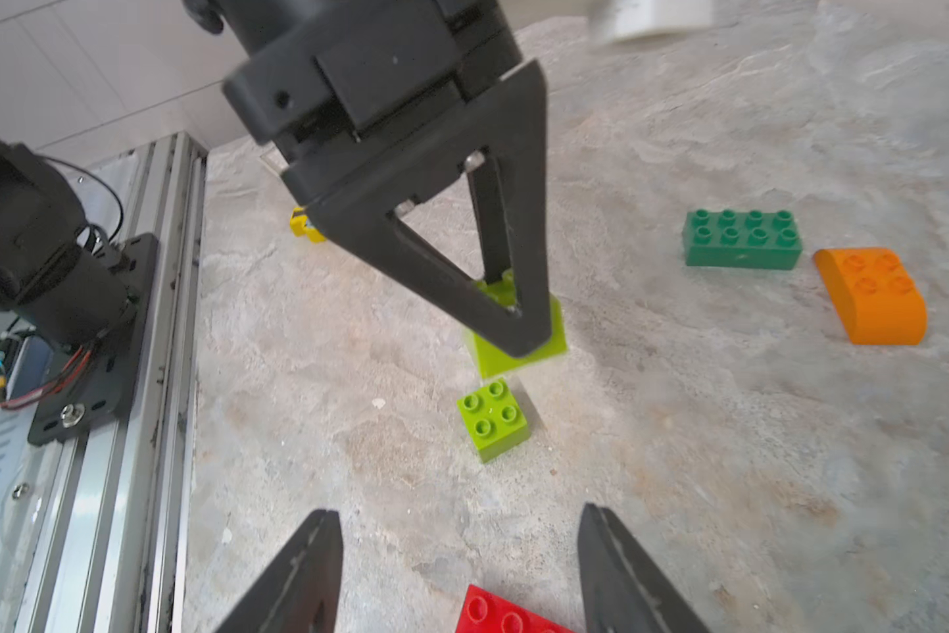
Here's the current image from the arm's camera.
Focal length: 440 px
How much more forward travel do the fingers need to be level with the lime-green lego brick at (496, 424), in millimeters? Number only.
128
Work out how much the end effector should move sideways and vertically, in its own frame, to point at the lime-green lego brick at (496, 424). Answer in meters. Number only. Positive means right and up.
(0.021, -0.097)
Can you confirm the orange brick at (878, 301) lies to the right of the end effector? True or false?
true
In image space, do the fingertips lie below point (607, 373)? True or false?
true
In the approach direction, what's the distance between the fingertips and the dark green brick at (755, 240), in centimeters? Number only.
20.6
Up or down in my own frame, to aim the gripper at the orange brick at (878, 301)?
down
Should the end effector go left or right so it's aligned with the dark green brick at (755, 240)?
right
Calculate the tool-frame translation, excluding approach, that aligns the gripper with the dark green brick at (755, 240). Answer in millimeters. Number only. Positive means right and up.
(192, -23)
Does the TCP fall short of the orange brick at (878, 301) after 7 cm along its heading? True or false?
true
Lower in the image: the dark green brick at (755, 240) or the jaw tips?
the jaw tips
